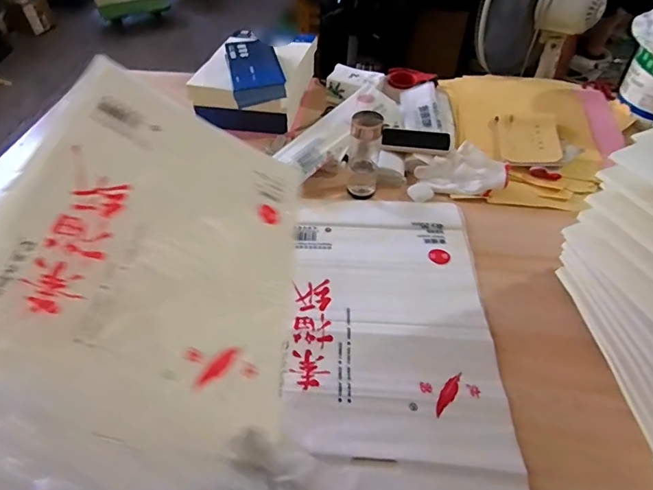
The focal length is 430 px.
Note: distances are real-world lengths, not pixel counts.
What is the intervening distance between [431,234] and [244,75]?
58.4cm

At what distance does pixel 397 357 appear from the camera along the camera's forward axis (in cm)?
70.7

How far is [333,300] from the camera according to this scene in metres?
0.782

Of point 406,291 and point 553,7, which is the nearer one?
point 406,291

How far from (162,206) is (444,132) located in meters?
0.742

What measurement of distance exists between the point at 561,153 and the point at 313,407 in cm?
81.4

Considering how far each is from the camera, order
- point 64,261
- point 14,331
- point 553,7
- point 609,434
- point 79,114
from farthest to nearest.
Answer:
point 553,7 > point 609,434 > point 79,114 > point 64,261 > point 14,331

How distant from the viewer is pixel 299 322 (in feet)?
2.430

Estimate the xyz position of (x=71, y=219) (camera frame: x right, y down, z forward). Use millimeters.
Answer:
(-310, -31, 500)

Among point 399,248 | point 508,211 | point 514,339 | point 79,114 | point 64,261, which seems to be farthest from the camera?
point 508,211

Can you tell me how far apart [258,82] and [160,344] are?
73.7cm

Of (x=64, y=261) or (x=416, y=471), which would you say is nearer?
(x=64, y=261)

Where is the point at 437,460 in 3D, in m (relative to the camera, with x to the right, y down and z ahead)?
(0.151, 0.297, 0.610)

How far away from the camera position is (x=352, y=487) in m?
0.576

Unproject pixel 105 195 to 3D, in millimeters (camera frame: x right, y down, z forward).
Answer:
(-293, -66, 549)

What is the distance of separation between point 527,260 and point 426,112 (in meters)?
0.457

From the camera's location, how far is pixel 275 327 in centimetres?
60.4

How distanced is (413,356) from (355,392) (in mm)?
112

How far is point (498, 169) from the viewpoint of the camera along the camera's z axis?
97.8cm

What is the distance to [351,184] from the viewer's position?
971 millimetres

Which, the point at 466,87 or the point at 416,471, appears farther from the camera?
the point at 466,87

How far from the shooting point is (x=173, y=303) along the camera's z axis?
20.86 inches

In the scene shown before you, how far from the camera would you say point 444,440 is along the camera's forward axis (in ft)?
2.069
